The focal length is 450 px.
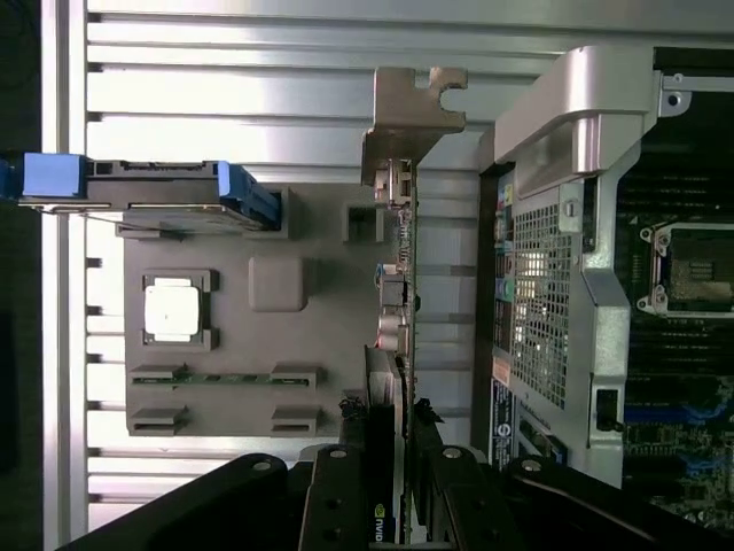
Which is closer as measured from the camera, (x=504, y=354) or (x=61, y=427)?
(x=504, y=354)

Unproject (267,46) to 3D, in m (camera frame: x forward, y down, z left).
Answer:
(0.367, -0.192, 0.080)

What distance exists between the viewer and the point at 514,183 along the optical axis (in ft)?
1.057

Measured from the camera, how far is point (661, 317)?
0.355m

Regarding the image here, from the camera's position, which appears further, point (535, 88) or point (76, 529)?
point (76, 529)

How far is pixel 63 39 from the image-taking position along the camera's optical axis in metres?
0.369

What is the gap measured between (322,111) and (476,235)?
0.531 ft

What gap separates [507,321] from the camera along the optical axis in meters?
0.328

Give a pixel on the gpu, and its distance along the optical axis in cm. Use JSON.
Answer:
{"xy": [398, 287], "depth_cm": 15.1}

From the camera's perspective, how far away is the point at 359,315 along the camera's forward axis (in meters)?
0.370

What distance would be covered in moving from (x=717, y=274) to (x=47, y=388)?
55.5 centimetres

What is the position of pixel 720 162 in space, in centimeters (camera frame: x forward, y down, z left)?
(35.1, -9.3, -27.9)

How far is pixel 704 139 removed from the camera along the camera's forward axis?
1.026 feet

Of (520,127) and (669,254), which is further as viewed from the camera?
(669,254)

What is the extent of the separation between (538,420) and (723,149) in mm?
260

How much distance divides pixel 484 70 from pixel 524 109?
132mm

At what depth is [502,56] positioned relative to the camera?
368 mm

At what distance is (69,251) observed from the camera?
0.371 metres
